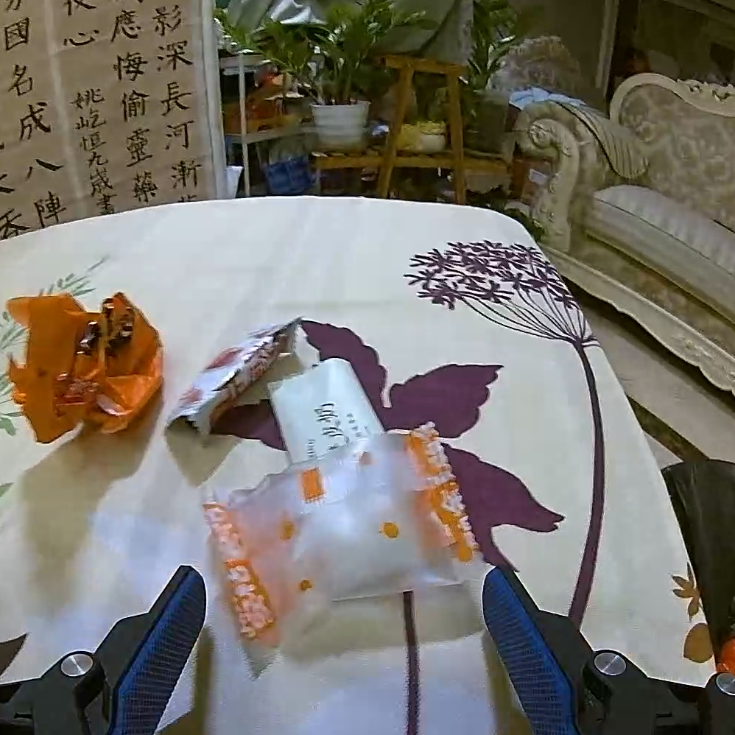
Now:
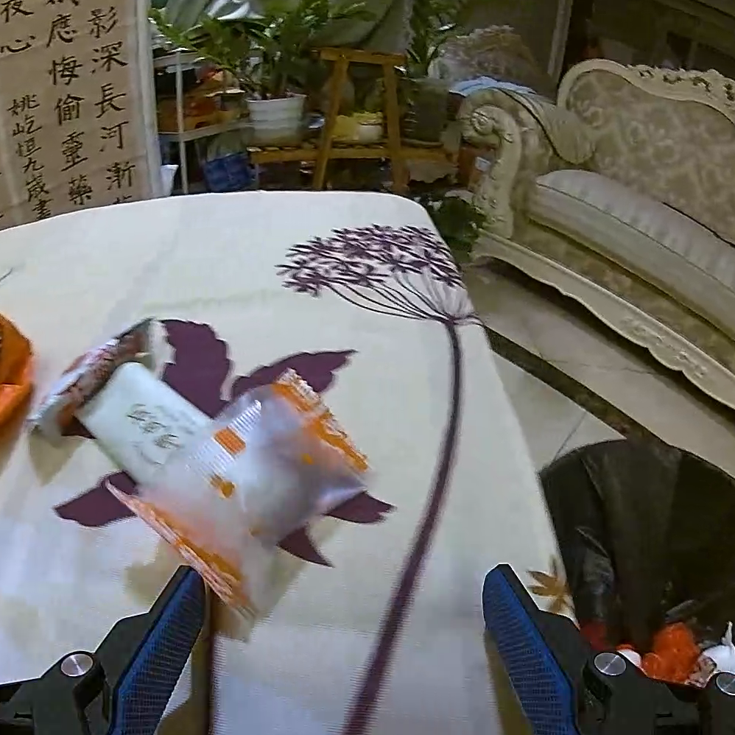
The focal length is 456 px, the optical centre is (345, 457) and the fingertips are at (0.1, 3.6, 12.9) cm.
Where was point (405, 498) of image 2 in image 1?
[570, 509]
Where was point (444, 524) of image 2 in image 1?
[603, 534]
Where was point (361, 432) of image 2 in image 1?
[520, 447]
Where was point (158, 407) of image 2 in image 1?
[345, 409]
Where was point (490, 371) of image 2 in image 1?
[619, 393]
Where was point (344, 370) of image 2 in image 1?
[494, 385]
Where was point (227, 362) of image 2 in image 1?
[381, 369]
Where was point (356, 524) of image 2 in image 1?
[533, 532]
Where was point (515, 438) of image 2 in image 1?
[648, 457]
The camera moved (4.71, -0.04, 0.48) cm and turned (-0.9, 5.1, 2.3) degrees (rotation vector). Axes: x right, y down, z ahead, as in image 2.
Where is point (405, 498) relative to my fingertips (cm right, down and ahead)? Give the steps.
Same point in image 1: (570, 509)
Lens distortion: too large to triangulate
Depth ~ 14.7 cm
Right of the camera = (x - centre x) * depth / focal length = (405 - 345) * 14.7 / 456 = 1.9 cm
Down from the camera = (y - centre y) * depth / focal length = (498 - 457) * 14.7 / 456 = 1.3 cm
From the fingertips = (right, down, depth) - fingertips = (1.9, 1.3, 14.7) - (0.1, 3.6, 12.9) = (1.8, -2.3, 1.8) cm
Between the fingers? no
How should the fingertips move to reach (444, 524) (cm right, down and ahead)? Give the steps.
Same point in image 1: (603, 534)
Lens distortion: too large to triangulate
Depth ~ 14.1 cm
Right of the camera = (x - centre x) * depth / focal length = (444 - 345) * 14.1 / 456 = 3.1 cm
Down from the camera = (y - centre y) * depth / focal length = (524 - 457) * 14.1 / 456 = 2.1 cm
From the fingertips = (right, down, depth) - fingertips = (3.1, 2.1, 14.1) - (0.1, 3.6, 12.9) = (3.0, -1.5, 1.2) cm
Between the fingers? no
